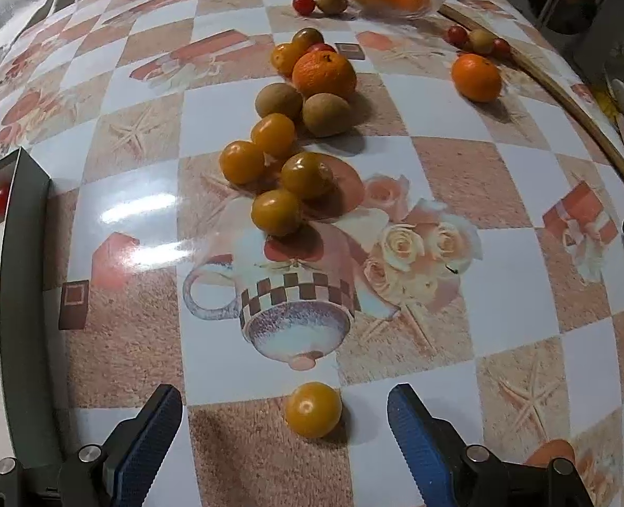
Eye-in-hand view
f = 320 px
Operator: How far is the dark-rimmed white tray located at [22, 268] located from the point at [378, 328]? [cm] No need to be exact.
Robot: 18 centimetres
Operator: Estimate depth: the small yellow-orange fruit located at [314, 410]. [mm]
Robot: 105 millimetres
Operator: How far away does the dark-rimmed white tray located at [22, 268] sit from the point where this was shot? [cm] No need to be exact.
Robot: 11 centimetres
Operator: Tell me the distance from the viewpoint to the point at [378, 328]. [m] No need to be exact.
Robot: 0.13 metres
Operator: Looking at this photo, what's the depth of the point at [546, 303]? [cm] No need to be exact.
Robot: 14 centimetres
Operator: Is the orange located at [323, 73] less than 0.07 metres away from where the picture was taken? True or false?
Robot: false
